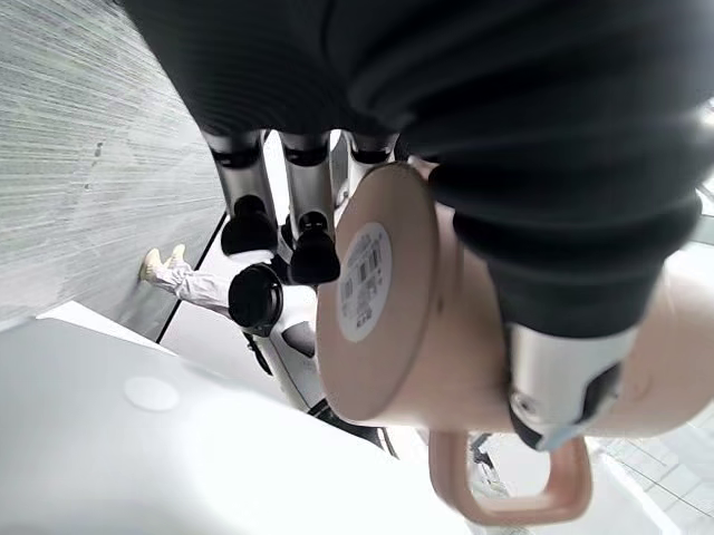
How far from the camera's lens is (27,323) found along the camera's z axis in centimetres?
20.6

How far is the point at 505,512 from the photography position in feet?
0.44

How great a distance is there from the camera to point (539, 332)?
8.3 cm

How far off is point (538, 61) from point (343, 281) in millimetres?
99

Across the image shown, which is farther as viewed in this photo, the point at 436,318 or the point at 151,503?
the point at 151,503

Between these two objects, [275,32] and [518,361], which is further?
[518,361]

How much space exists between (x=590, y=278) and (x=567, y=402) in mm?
42

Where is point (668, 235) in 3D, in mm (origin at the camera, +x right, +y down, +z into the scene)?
(51, -9, 59)

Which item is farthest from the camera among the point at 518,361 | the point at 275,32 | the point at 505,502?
the point at 505,502

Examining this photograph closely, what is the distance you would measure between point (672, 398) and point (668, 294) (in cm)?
3.6

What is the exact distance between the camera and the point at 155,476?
0.491ft

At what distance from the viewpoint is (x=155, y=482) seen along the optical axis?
0.487ft

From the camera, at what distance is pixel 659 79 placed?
0.05 meters

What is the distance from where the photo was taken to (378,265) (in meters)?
0.12

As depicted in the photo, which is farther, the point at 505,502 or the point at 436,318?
the point at 505,502

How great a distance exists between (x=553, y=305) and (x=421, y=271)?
0.03 metres

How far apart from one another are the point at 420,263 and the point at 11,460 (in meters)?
0.17

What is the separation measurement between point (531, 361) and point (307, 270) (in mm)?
76

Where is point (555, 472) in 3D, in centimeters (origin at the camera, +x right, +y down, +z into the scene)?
(7.9, 7.7, 14.6)

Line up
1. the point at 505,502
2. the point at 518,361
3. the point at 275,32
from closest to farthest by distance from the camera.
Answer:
the point at 275,32 < the point at 518,361 < the point at 505,502

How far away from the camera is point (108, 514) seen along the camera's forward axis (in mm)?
130

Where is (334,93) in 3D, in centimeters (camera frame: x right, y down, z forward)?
(-0.7, -4.3, 7.7)

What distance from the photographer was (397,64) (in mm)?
56
